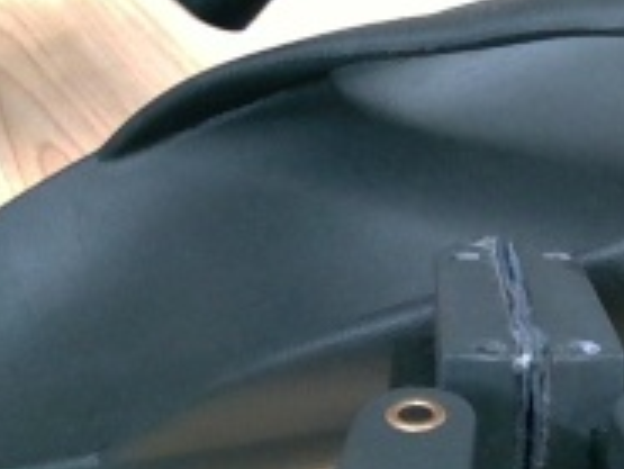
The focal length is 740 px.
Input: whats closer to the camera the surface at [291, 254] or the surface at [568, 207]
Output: The surface at [568, 207]
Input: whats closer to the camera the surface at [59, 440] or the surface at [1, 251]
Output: The surface at [59, 440]
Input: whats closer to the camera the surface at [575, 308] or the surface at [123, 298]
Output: The surface at [575, 308]
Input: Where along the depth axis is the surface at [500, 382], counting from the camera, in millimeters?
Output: Around 75 mm
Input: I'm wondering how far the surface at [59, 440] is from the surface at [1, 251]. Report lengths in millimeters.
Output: Around 56 mm
